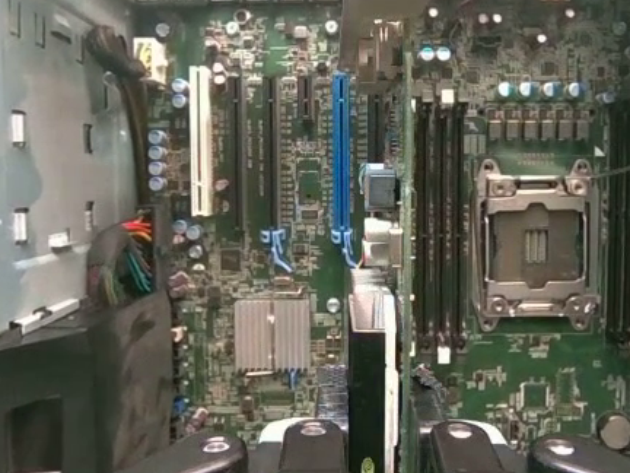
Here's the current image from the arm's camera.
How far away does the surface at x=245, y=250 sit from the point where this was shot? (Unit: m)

Roughly 0.349 meters

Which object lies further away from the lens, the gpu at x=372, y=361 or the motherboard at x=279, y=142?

The motherboard

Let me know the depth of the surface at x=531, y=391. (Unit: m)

Roughly 0.346 meters

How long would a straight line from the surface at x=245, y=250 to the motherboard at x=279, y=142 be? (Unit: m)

Roughly 0.068 meters

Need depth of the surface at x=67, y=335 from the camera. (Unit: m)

Roughly 0.233 meters

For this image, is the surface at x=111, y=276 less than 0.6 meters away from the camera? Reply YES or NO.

YES

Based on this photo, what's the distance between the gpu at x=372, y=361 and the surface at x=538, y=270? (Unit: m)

Roughly 0.249 meters

